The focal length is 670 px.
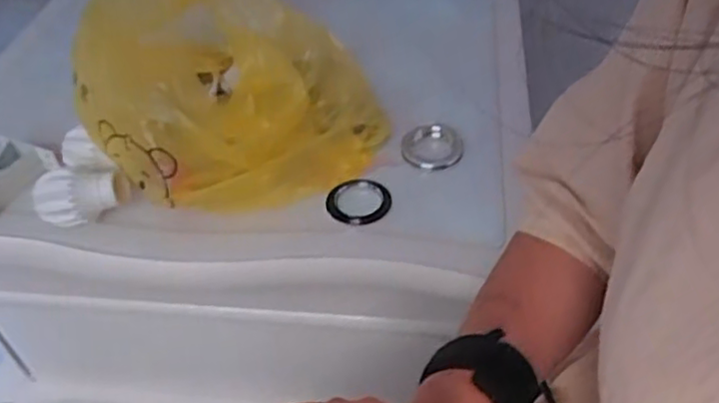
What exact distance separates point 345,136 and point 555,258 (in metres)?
0.331

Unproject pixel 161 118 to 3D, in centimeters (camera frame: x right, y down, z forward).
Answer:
(-17.6, -7.4, 58.9)

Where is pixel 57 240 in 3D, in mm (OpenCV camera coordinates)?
(-293, 38, 644)

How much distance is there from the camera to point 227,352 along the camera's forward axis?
78.4 centimetres

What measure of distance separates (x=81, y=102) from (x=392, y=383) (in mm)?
453

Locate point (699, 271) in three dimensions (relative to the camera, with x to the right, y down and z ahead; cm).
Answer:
(12.3, 2.5, 24.0)

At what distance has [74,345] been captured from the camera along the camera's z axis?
0.811m

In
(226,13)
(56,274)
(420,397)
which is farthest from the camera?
(226,13)

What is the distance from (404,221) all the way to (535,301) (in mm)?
263

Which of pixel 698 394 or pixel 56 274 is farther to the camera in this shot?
pixel 56 274

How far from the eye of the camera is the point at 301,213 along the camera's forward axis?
0.651m

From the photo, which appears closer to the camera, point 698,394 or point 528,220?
point 698,394

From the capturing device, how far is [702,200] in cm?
23.9

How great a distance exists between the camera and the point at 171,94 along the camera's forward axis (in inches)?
23.85

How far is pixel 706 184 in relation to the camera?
0.238 metres

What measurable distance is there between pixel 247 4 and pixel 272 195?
32.1cm

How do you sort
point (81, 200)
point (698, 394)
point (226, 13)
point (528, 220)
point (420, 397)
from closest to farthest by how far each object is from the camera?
point (698, 394), point (420, 397), point (528, 220), point (81, 200), point (226, 13)

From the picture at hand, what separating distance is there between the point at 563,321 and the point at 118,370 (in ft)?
2.088

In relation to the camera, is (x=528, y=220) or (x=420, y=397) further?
(x=528, y=220)

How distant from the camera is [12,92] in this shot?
1153 millimetres

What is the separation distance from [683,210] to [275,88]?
1.752 feet

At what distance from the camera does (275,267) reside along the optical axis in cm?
63.0

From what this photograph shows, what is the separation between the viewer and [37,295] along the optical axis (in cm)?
75.5
